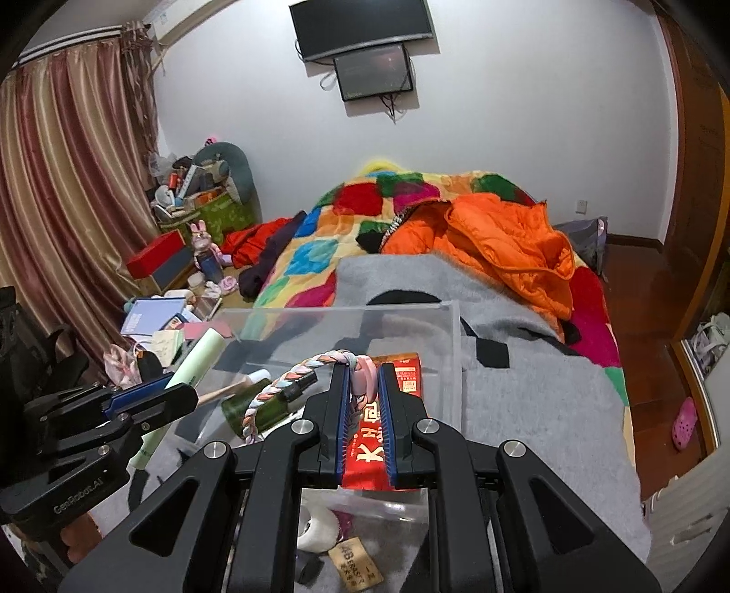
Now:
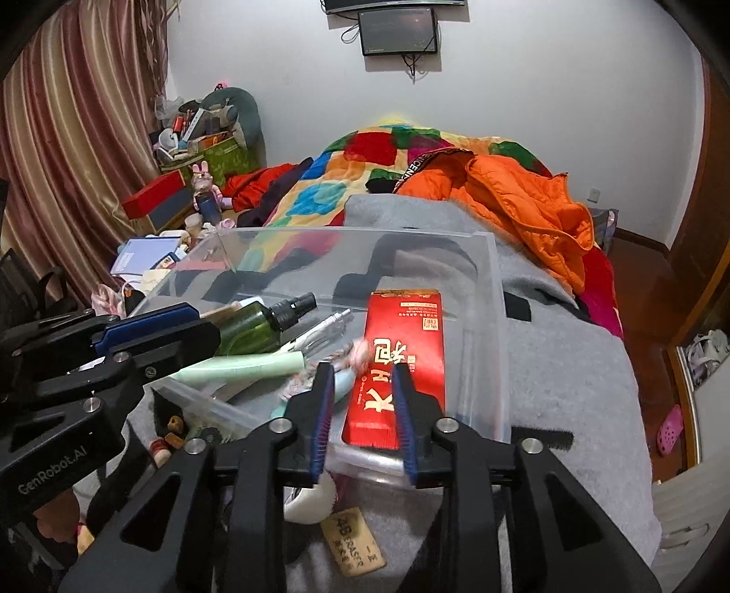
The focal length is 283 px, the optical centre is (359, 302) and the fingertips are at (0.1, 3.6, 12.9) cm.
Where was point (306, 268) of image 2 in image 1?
[304, 335]
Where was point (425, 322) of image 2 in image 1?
[405, 385]
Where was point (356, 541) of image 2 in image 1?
[357, 563]
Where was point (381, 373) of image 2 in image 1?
[369, 430]
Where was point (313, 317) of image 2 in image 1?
[315, 388]
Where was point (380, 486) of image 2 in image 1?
[376, 521]
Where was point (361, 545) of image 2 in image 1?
[361, 566]
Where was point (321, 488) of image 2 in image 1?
[327, 524]
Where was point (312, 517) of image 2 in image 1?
[321, 546]
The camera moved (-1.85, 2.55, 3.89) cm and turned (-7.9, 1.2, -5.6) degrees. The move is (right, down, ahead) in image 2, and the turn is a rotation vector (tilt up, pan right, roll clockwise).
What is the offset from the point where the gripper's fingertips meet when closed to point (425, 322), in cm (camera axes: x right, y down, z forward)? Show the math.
Same point in image 1: (405, 385)
Lens distortion: small
Without the rotation = (405, 385) rotated by (7.9, -1.2, 5.6) degrees = (391, 348)
Parallax in x = 391 - 425 = -34 px
Pixels from centre = 391 - 359 = 32 px
Depth = (focal length × move right - pixels from centre × move ahead) / parallax = (283 × (-1.85) - 32 × 3.89) / (-34) = (-523.55 - 124.48) / (-34) = -648.03 / (-34) = 19.1 cm
Right of the camera ≈ 4.6 cm
Down from the camera ≈ 1.4 cm
Offset = (right, down, depth) - fingertips = (4.6, 1.4, 19.1) - (0.1, 3.6, 12.9) = (4.5, -2.2, 6.2) cm
Between the fingers? no
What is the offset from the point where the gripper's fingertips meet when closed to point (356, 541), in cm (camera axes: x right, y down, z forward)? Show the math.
Same point in image 1: (357, 563)
Lens distortion: too large to triangulate
Estimated depth ≈ 10.9 cm
Right of the camera ≈ -0.1 cm
Down from the camera ≈ 12.6 cm
Offset = (right, down, depth) - fingertips = (-0.1, 12.6, 10.9) - (0.1, 3.6, 12.9) = (-0.2, 9.0, -2.0) cm
Between the fingers? no
